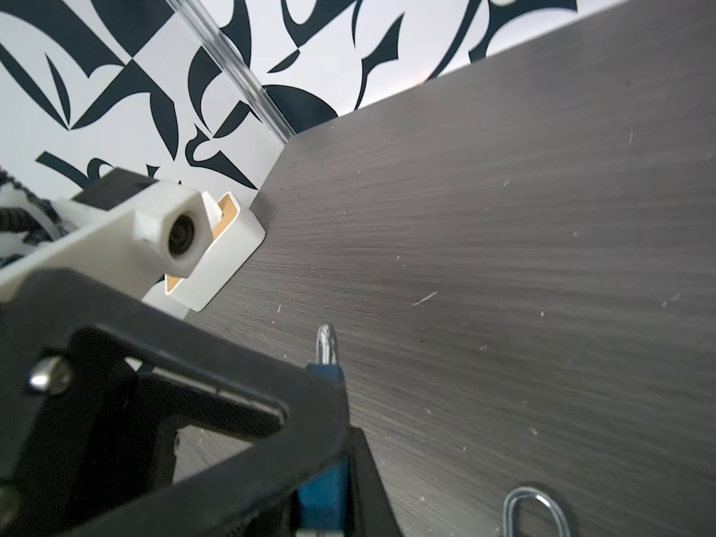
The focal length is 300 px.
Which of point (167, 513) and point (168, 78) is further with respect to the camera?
point (168, 78)

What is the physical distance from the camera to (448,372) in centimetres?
22.9

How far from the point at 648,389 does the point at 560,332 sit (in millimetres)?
44

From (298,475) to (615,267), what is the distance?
0.235 metres

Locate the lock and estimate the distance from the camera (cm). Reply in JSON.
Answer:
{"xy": [323, 488], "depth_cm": 7.2}

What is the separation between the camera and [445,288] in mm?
267

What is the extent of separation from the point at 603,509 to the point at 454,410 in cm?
7.7

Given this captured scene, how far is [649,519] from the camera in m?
0.152

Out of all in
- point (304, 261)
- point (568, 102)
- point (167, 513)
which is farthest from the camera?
point (304, 261)

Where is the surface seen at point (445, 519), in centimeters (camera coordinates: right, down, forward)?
(5.0, 13.9, 18.4)

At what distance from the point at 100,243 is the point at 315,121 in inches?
25.56

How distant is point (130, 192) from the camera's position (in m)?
0.115

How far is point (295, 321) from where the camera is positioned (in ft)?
1.122

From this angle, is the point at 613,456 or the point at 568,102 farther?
the point at 568,102

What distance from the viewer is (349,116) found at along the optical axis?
1.835 ft

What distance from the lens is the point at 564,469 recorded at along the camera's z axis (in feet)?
0.569

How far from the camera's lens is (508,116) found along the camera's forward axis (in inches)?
13.28

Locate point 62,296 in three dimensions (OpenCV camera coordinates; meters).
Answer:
(-0.065, 0.006, 0.058)
